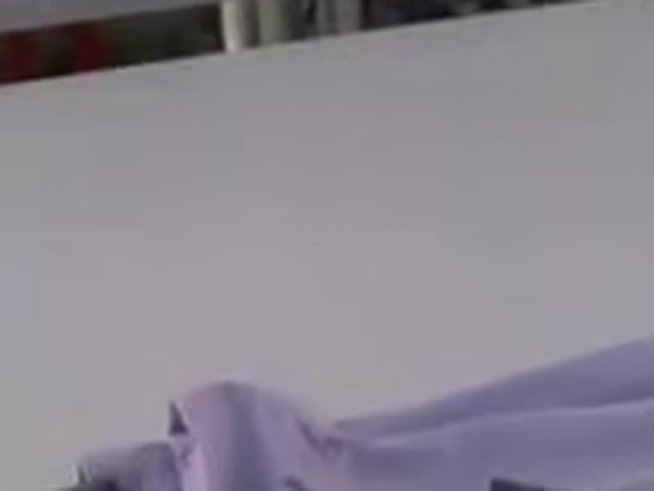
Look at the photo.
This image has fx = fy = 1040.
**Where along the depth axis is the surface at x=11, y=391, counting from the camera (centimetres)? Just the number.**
30.6

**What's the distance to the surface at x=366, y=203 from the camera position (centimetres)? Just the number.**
40.9

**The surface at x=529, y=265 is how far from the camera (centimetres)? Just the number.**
36.5

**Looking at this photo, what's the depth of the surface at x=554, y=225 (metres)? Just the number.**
0.390

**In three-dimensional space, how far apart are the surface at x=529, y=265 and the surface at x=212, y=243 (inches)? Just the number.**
4.5

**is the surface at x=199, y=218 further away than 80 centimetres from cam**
No.

